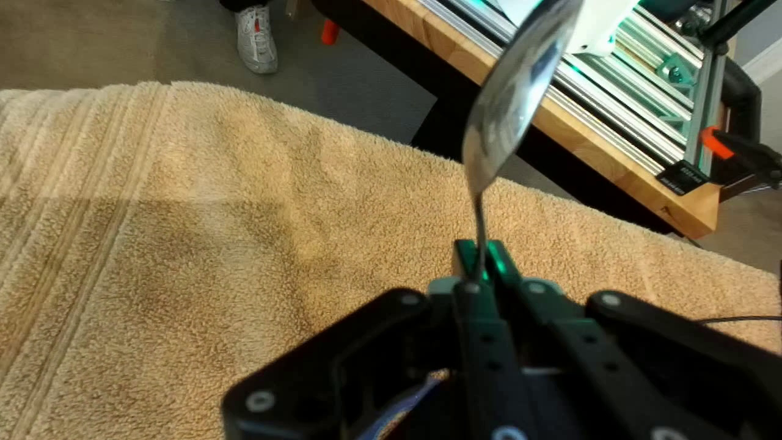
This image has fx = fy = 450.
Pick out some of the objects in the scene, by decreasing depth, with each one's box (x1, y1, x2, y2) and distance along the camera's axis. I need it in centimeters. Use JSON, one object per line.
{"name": "gray sneaker", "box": [236, 6, 278, 74], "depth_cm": 124.4}
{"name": "orange black clamp", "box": [700, 127, 782, 189], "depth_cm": 51.0}
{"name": "tan towel", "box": [0, 83, 780, 440], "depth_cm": 26.6}

